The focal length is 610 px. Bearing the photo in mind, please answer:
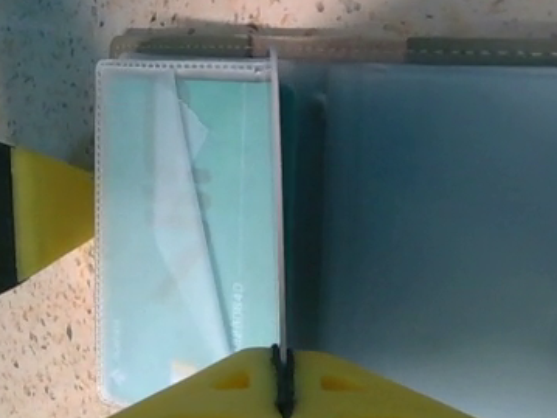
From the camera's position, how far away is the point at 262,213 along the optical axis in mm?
127

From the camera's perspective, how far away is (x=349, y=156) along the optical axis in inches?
4.82

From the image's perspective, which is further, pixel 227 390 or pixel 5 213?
pixel 5 213

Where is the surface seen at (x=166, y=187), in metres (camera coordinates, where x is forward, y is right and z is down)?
(0.143, -0.026, -0.005)

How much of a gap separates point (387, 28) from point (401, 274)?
51 millimetres

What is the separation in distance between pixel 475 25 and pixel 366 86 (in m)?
0.02

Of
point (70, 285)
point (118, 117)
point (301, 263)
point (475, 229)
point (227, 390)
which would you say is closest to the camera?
point (227, 390)

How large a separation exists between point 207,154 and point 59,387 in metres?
0.14

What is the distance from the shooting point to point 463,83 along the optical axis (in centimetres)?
10.8

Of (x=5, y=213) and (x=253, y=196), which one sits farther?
(x=5, y=213)

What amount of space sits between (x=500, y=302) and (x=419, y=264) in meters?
0.02

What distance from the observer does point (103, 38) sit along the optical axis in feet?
0.62

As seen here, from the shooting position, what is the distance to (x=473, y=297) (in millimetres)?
110

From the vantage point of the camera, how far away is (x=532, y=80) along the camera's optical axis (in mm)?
100

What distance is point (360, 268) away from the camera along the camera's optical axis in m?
0.12

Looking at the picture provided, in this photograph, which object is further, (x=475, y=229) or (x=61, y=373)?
(x=61, y=373)

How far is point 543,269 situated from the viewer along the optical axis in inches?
3.99

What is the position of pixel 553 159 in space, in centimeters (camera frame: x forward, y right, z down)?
(9.9, 4.5, -0.8)

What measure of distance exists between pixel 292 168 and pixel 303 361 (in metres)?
0.05

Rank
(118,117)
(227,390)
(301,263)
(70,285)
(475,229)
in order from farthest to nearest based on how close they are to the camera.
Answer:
(70,285) > (118,117) > (301,263) > (475,229) > (227,390)

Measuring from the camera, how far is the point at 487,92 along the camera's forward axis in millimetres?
105

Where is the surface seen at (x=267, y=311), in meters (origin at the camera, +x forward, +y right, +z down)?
(0.127, -0.002, 0.021)

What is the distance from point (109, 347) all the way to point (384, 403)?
0.10 metres
